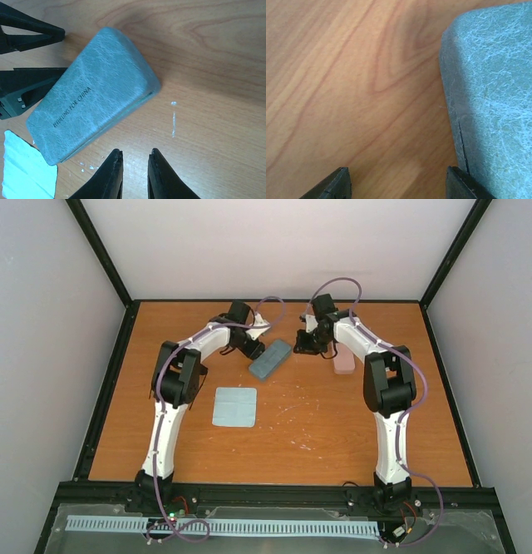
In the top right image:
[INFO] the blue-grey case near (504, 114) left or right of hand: right
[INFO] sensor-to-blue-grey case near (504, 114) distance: 69 mm
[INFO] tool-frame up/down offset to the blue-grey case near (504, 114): 41 mm up
